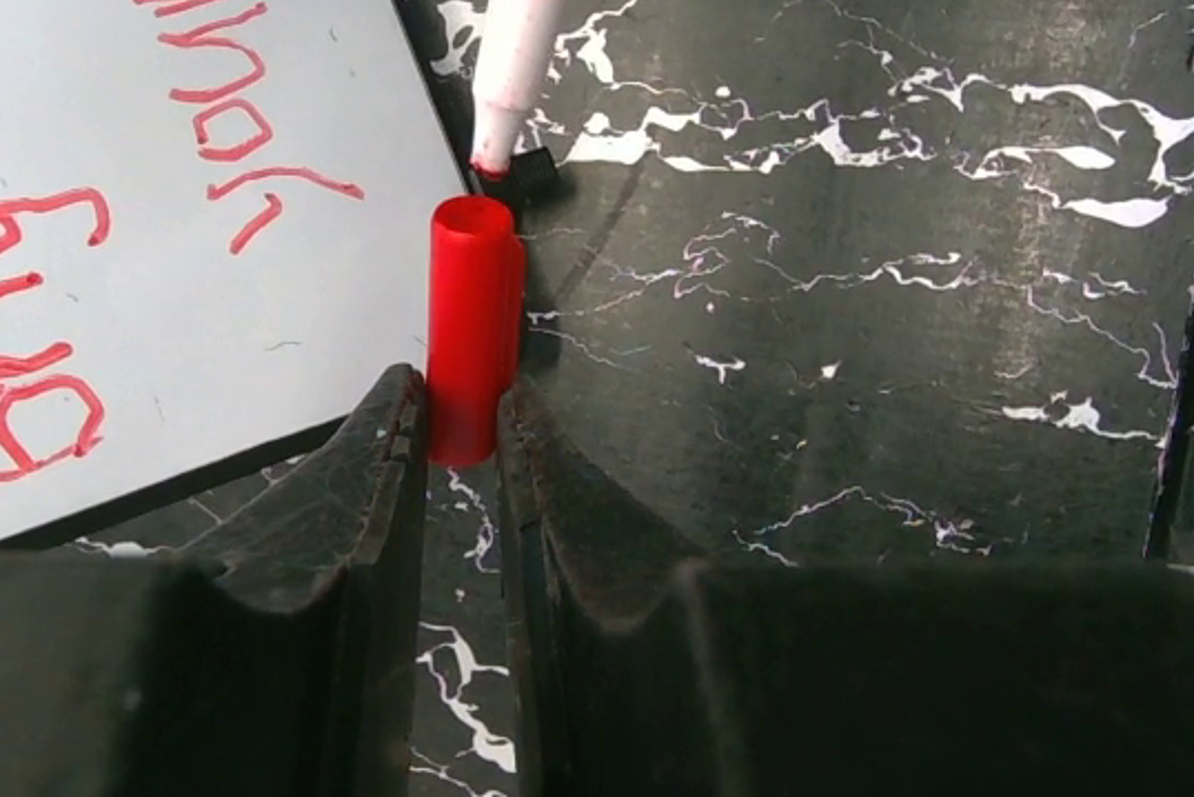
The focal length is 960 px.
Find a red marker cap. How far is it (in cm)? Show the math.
Location: (476, 280)
Edges: (430, 329), (519, 332)
Size in pixels = sqrt((519 - 430)**2 + (332 - 329)**2) = 89 px
Physical size ~ 1.2 cm
Depth = focal length * physical size / size in pixels = 960 * 1.2 / 89 = 12.9 cm
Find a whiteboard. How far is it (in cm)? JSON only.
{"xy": [52, 147], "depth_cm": 24.4}
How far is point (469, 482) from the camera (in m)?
0.345
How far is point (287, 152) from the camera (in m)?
0.281
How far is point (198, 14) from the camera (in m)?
0.279
